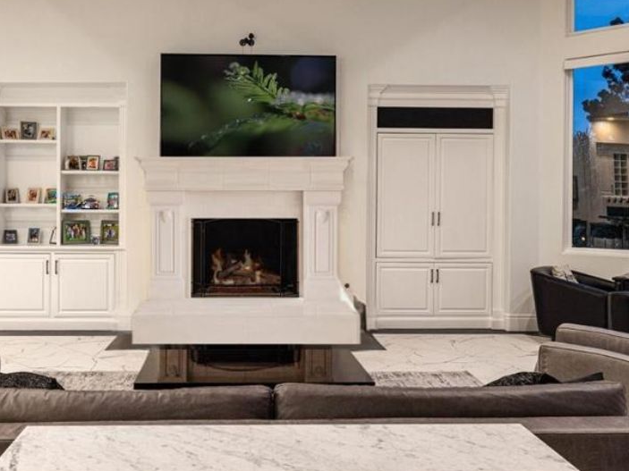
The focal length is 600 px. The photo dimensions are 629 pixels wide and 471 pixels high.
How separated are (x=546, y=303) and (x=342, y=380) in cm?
307

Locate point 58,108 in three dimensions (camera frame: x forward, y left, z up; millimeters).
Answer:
(5834, 2611, 1296)

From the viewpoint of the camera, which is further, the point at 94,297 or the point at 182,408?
the point at 94,297

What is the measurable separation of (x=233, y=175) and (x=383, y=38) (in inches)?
80.4

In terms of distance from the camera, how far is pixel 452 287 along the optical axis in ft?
21.0

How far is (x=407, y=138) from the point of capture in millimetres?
6281

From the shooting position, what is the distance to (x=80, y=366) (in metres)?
4.67

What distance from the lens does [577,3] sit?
20.3 feet

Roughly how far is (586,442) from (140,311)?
14.4 ft

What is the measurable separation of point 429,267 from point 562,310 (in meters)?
1.31

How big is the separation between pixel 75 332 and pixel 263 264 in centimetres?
200

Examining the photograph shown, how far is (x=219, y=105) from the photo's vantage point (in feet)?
18.9

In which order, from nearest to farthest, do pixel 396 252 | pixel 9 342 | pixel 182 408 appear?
pixel 182 408 → pixel 9 342 → pixel 396 252

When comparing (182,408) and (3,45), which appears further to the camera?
(3,45)

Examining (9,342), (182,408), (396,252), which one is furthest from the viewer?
(396,252)

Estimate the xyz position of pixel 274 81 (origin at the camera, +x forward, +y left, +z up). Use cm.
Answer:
(580, 40, 151)

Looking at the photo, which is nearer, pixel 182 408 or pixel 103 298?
pixel 182 408

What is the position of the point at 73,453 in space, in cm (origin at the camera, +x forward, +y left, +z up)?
(134, 55, -50)

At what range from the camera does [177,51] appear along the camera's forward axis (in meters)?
5.77

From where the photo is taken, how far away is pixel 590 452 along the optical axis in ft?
5.90

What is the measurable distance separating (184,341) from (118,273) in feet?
3.59

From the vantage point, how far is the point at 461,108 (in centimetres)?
634

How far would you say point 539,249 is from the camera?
640cm
